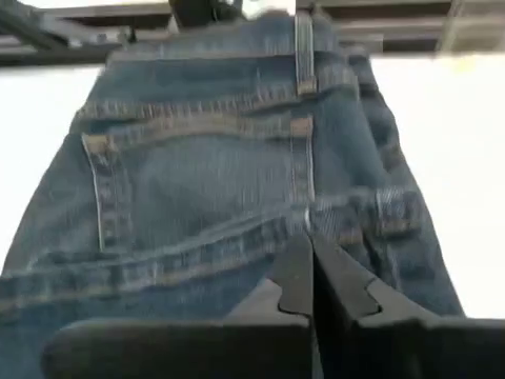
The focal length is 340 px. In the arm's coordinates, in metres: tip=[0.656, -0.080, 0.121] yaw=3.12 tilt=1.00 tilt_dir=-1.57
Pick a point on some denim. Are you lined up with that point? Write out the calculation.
Denim: at (229, 152)
Where the gripper would land, going straight down: (299, 331)
Gap right in the image ~ -0.040 m
Gap up in the image ~ 0.091 m
Image right, in the arm's axes = (cos(yaw), sin(yaw)) = (cos(3.12), sin(3.12)) = (-1.000, 0.022)
Image up, in the arm's axes = (-sin(yaw), cos(yaw)) = (-0.022, -1.000)
Move = gap right * image right + gap up * image up = -0.040 * (-1.000, 0.022) + 0.091 * (-0.022, -1.000) = (0.038, -0.092) m
Goal = tip + move = (0.656, -0.080) + (0.038, -0.092) = (0.694, -0.172) m
Distance to move = sqrt(0.038**2 + (-0.092)**2) = 0.100 m
Lined up (within 0.02 m)? 0.100 >= 0.02, so no
